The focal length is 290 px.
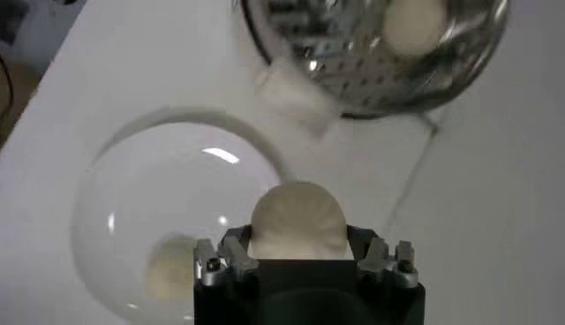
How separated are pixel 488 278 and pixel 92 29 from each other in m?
0.794

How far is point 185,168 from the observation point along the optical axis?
449 mm

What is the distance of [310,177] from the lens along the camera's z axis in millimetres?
518

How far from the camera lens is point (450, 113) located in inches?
21.46

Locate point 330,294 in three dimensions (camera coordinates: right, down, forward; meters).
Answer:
(0.021, 0.061, 0.134)

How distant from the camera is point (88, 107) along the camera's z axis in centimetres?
40.8

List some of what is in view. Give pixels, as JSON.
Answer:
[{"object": "bun", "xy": [298, 221]}]

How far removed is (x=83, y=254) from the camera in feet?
1.375

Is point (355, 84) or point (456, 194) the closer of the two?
point (355, 84)

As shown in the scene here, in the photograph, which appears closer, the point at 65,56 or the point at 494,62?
the point at 65,56

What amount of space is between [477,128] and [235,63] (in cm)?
45.2

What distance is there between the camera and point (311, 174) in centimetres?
51.7

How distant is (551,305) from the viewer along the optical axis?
1.947 ft

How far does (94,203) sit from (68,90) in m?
0.163

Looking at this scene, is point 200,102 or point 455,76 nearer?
point 455,76

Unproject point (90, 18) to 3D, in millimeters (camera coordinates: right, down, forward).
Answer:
(-271, -202, 398)

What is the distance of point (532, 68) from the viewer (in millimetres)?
536

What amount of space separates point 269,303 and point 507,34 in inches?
26.36
